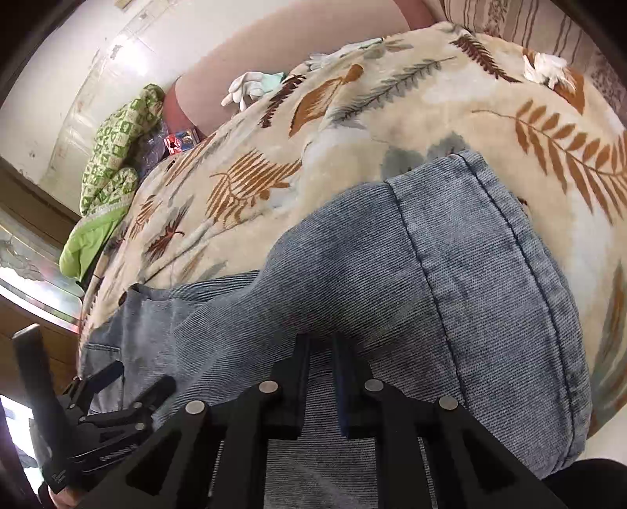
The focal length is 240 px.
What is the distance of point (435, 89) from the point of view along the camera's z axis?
7.17 inches

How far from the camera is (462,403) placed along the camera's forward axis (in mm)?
78

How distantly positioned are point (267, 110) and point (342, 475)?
0.484 meters

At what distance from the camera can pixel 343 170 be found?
0.494 ft

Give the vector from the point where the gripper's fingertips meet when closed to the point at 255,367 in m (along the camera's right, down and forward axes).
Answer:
(-0.037, 0.017, 0.000)

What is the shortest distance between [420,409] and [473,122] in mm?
217

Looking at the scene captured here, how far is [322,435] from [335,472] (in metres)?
0.023

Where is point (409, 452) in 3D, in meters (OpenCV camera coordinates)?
(0.023, 0.044, 0.045)

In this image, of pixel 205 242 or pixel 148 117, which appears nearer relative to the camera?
pixel 205 242

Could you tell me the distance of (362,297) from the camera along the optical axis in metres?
0.111

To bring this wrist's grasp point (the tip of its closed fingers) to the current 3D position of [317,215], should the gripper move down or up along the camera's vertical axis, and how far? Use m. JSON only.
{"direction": "up", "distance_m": 0.067}

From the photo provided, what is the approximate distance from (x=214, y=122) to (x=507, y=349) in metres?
0.699

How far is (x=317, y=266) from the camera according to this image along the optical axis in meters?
0.115

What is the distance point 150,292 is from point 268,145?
0.809 feet

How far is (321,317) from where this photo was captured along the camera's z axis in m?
0.115

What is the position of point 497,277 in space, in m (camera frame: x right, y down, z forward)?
(0.082, 0.001, 0.087)

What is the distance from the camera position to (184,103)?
447mm

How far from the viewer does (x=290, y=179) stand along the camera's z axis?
215mm

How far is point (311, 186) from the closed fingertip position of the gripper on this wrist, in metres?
0.106

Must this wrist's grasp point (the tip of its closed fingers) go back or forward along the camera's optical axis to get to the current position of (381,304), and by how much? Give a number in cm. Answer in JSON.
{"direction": "back", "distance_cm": 2.3}

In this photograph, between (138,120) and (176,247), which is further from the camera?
(138,120)

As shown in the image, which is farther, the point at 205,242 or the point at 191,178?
the point at 191,178

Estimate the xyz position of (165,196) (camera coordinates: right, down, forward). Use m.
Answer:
(-0.332, -0.173, 0.427)

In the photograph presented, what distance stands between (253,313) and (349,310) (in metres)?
0.051

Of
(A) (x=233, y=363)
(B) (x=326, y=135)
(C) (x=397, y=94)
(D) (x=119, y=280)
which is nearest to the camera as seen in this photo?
(A) (x=233, y=363)

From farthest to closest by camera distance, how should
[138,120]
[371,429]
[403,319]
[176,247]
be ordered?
[138,120] → [176,247] → [403,319] → [371,429]

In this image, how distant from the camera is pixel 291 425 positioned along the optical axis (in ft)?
0.202
